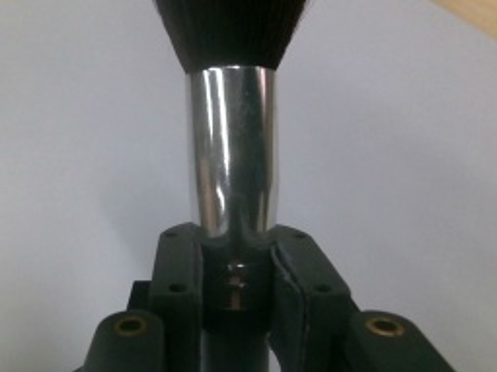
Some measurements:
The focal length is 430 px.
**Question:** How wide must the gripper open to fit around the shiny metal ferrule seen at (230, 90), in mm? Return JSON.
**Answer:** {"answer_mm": 15}

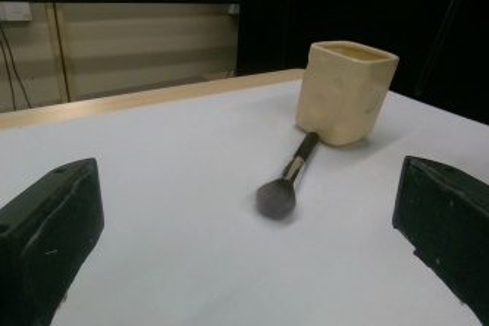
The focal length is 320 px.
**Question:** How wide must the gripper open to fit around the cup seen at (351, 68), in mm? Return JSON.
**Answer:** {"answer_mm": 94}

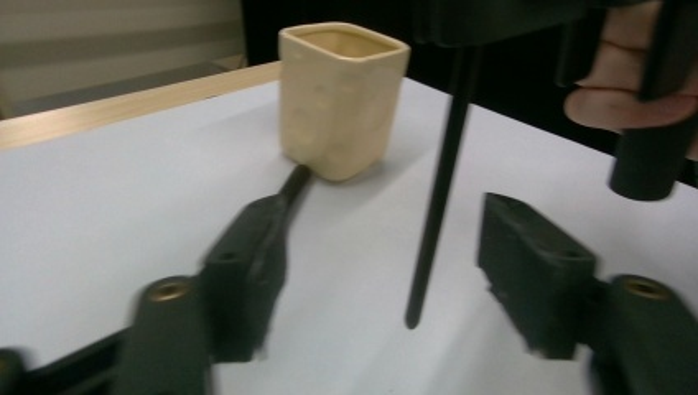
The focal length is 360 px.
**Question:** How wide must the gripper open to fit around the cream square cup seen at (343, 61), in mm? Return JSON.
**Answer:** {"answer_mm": 94}

